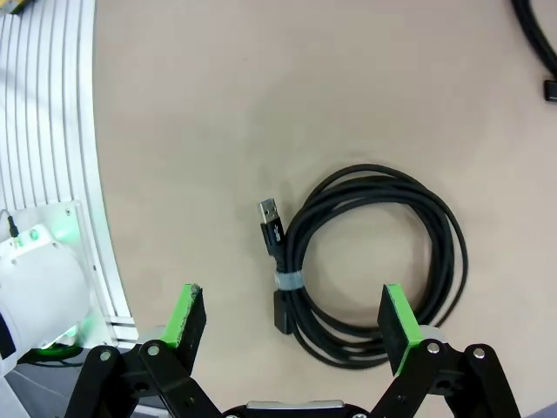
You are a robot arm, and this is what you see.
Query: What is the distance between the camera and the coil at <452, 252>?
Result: 195 mm from the camera.
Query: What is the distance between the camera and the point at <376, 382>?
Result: 237 mm from the camera.
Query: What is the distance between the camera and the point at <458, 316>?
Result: 218 mm from the camera.
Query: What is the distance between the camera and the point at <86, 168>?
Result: 367 mm from the camera.
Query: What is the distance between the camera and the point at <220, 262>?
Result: 222 mm from the camera.
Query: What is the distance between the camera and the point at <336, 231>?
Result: 211 mm from the camera.
